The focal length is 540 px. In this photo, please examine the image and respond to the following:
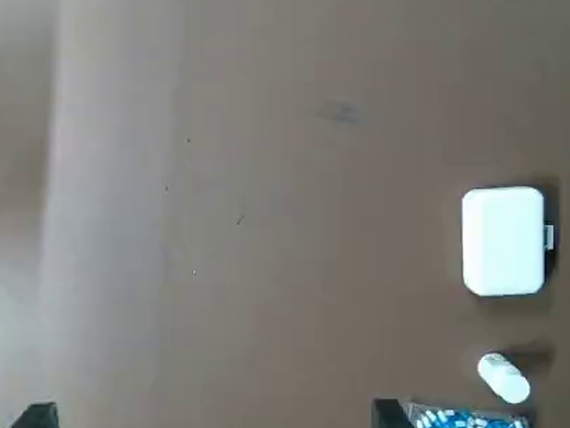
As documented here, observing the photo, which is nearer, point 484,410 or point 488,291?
point 488,291

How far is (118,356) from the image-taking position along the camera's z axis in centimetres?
58.7

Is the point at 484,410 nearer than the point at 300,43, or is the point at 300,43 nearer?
the point at 300,43

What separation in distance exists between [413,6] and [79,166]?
1.258ft

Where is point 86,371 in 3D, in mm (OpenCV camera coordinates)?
(-222, 177, 588)

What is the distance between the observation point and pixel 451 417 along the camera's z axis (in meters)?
0.600

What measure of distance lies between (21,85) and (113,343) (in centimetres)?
29.6

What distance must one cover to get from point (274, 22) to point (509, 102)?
0.255m

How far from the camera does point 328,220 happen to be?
0.577m

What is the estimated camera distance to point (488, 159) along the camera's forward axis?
57.5 cm

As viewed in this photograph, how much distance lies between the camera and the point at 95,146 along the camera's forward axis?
56.0 cm

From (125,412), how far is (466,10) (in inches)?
22.21

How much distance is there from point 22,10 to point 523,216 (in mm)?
549

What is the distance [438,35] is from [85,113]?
37.4 cm

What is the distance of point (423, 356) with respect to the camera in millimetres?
597

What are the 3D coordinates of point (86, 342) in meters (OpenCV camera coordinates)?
(-0.221, 0.143, 0.584)

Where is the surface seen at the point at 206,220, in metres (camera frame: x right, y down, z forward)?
(-0.085, 0.007, 0.572)

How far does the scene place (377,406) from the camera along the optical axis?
0.147 m

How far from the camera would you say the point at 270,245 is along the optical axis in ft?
1.896

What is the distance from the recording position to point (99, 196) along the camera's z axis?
1.856 ft
